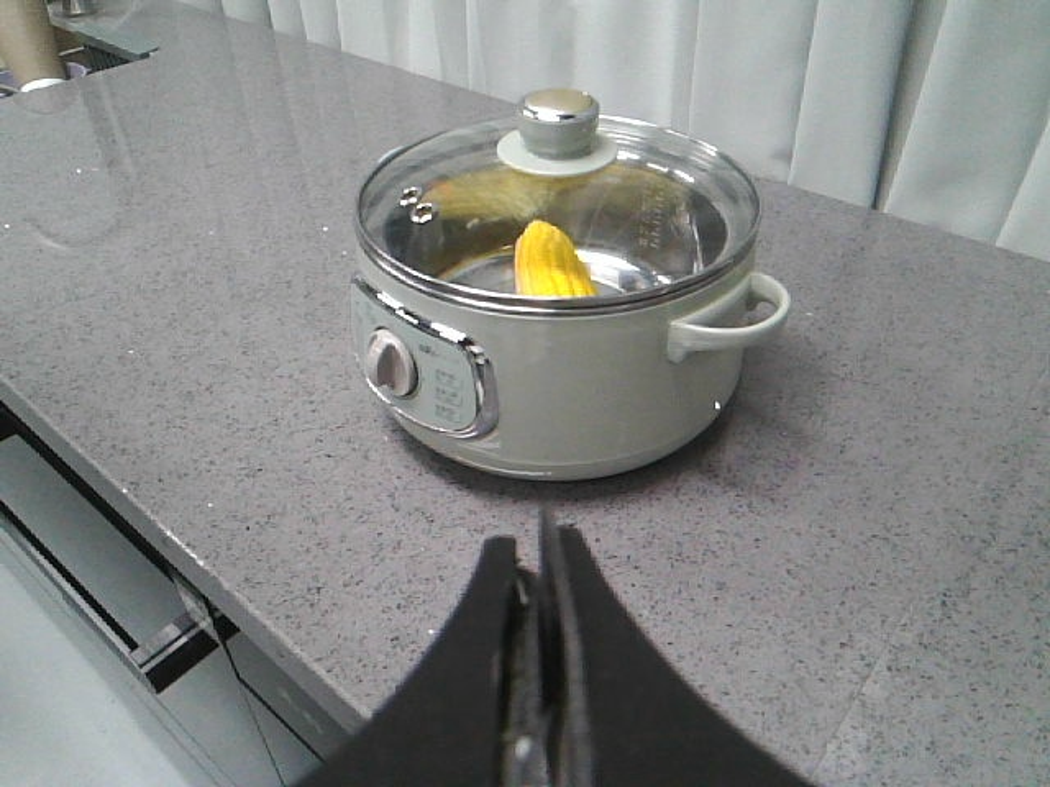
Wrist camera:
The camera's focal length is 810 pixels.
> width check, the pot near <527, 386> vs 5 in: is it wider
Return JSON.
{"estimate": true}
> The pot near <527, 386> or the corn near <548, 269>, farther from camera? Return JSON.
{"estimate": "corn"}
